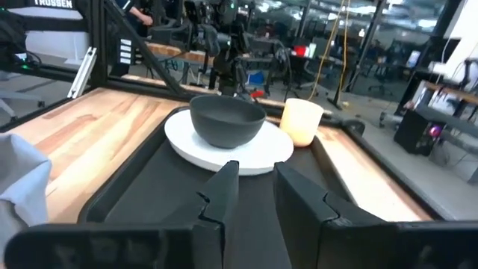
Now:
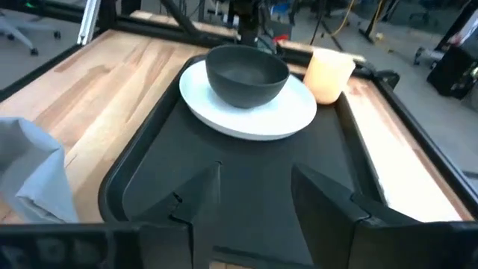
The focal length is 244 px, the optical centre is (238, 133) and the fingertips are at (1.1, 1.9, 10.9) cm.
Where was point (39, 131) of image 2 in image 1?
[28, 145]
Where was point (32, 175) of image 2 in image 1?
[17, 182]
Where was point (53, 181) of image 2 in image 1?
[36, 191]
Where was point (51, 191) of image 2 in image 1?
[33, 200]
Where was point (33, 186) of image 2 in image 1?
[18, 190]
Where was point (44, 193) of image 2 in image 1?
[27, 200]
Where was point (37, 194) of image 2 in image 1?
[20, 199]
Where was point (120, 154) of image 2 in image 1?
[103, 183]
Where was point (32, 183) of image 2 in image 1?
[17, 188]
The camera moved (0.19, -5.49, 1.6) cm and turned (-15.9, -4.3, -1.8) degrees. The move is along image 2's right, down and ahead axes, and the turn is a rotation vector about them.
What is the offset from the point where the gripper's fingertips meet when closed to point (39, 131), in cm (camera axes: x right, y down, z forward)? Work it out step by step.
Same point in image 1: (28, 145)
Lens distortion: small
Without the rotation = (28, 145) rotated by (15.9, 4.3, 1.8) degrees = (54, 71)
Disparity in y = 71 - 131 = -60 px
Pixels from centre = 71 - 133 = -62 px
Depth = (focal length * move down - pixels from centre * move ahead) / disparity = (244 * (-5.49) - (-62) * 1.6) / (-60) = (-1339.56 - (-99.2)) / (-60) = -1240.36 / (-60) = 20.7 cm
Right of the camera: about -17.2 cm
Down from the camera: about -0.2 cm
From the fingertips = (right, down, depth) - fingertips = (-17.2, -0.2, 20.7) - (1.1, 1.9, 10.9) = (-18.3, -2.1, 9.8) cm
Is that point where the fingertips would close? no
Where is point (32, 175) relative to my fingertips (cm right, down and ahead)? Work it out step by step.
Same point in image 1: (17, 182)
Lens distortion: small
Without the rotation = (17, 182) rotated by (15.9, 4.3, 1.8) degrees = (50, 107)
Disparity in y = 107 - 175 = -68 px
Pixels from centre = 107 - 133 = -26 px
Depth = (focal length * move down - pixels from centre * move ahead) / disparity = (244 * (-5.49) - (-26) * 1.6) / (-68) = (-1339.56 - (-41.6)) / (-68) = -1297.96 / (-68) = 19.1 cm
Right of the camera: about -16.4 cm
Down from the camera: about 3.4 cm
From the fingertips = (right, down, depth) - fingertips = (-16.4, 3.4, 19.1) - (1.1, 1.9, 10.9) = (-17.5, 1.5, 8.2) cm
Is that point where the fingertips would close? no
